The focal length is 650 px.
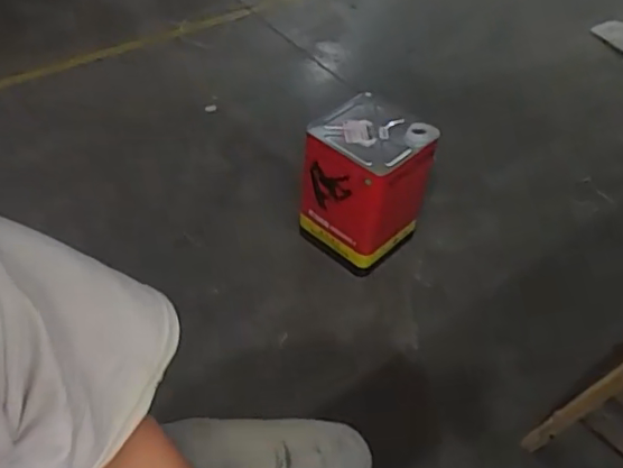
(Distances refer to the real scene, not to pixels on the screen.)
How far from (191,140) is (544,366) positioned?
1.20 meters

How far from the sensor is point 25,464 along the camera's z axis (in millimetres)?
306

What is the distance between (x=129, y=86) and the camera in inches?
79.77

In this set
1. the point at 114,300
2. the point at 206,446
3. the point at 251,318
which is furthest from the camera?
the point at 251,318

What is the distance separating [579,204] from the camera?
192.3 centimetres

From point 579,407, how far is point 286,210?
0.88 metres

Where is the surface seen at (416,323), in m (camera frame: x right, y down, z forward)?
(0.242, 0.207, 1.504)

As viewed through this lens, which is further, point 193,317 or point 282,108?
point 282,108

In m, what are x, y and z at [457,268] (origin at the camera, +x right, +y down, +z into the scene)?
(0.370, 0.088, 1.652)

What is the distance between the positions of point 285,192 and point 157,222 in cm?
37.4

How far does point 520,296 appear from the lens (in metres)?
1.51

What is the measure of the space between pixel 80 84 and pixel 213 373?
106.4 cm

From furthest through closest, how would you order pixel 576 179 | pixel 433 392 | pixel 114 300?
pixel 576 179 > pixel 433 392 > pixel 114 300

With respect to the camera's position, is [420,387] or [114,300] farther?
[420,387]

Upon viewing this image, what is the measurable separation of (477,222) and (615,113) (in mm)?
773

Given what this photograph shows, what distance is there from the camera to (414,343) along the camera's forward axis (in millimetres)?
1478

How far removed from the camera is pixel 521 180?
2006 millimetres

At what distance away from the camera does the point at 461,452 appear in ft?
4.34

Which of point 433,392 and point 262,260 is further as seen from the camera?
point 262,260

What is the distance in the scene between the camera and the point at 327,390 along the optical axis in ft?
4.74

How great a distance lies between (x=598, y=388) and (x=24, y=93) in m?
1.77

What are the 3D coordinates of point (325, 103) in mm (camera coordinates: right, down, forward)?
(45, -420, 2090)

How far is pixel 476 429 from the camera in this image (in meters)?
1.34
